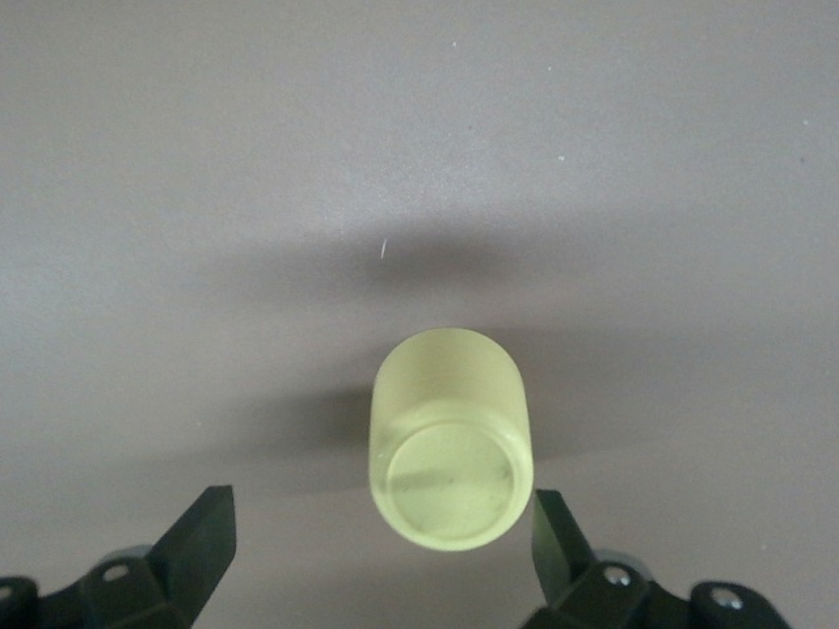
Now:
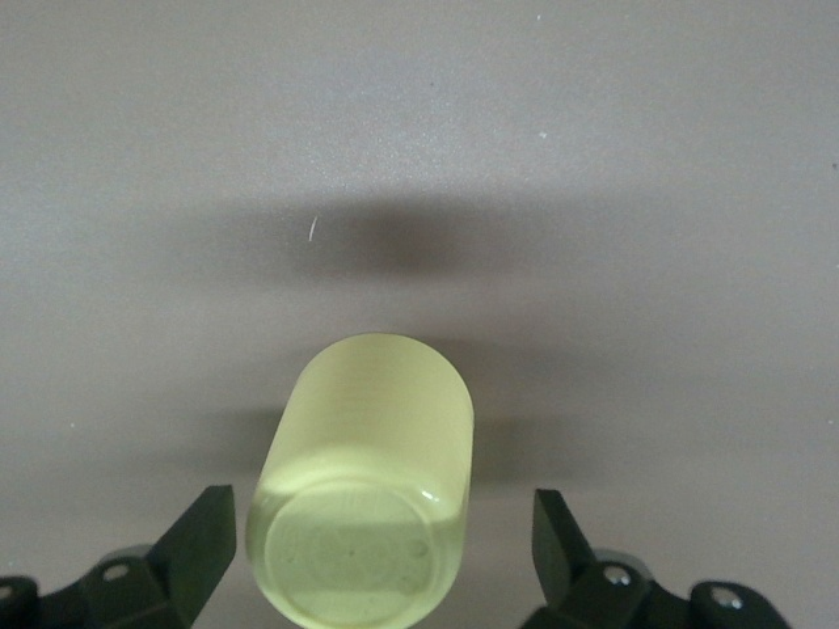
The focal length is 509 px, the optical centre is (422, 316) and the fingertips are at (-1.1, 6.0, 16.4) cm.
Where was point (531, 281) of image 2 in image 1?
[563, 275]
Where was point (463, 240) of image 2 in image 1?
[504, 247]
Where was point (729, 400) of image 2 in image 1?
[738, 360]
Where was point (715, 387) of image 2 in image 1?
[725, 349]
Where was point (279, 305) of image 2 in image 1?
[356, 313]
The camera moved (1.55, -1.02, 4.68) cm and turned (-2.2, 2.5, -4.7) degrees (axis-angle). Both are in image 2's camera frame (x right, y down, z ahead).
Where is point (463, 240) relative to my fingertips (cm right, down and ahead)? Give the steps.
In image 1: (504, 247)
Lens distortion: small
Corrected for the turn = (504, 247) rotated by (2.2, -2.5, 4.7) degrees = (488, 234)
Disparity in x = 488 - 463 = 25 px
Pixels from centre = 488 - 422 = 66 px
Depth = (focal length * move right - pixels from centre * move ahead) / disparity = (509 * 1.55 - 66 * 4.68) / 25 = (788.95 - 308.88) / 25 = 480.07 / 25 = 19.2 cm
Right of the camera = (x - centre x) * depth / focal length = (463 - 422) * 19.2 / 509 = 1.5 cm
Down from the camera = (y - centre y) * depth / focal length = (240 - 316) * 19.2 / 509 = -2.9 cm
Offset = (right, down, depth) - fingertips = (1.5, -2.9, 19.2) - (-1.1, 6.0, 16.4) = (2.6, -8.9, 2.8) cm
Between the fingers? no
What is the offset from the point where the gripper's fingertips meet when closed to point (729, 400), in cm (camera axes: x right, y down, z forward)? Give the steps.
In image 1: (738, 360)
Lens distortion: small
Corrected for the turn = (738, 360) rotated by (2.2, -2.5, 4.7) degrees = (703, 364)
Disparity in y = 364 - 400 = -36 px
Pixels from centre = 364 - 316 = 48 px
Depth = (focal length * move down - pixels from centre * move ahead) / disparity = (509 * (-1.02) - 48 * 4.68) / (-36) = (-519.18 - 224.64) / (-36) = -743.82 / (-36) = 20.7 cm
Right of the camera = (x - centre x) * depth / focal length = (729 - 422) * 20.7 / 509 = 12.5 cm
Down from the camera = (y - centre y) * depth / focal length = (400 - 316) * 20.7 / 509 = 3.4 cm
Offset = (right, down, depth) - fingertips = (12.5, 3.4, 20.7) - (-1.1, 6.0, 16.4) = (13.6, -2.6, 4.3) cm
Between the fingers? no
